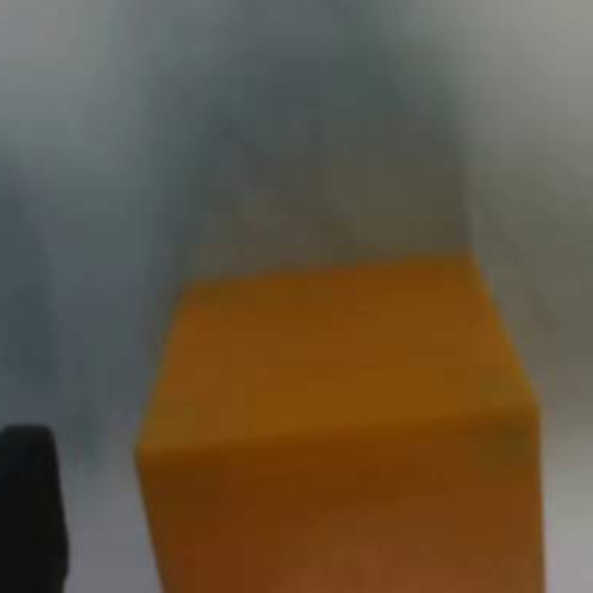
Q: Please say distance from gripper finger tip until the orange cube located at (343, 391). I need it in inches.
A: The gap is 0.8 inches.
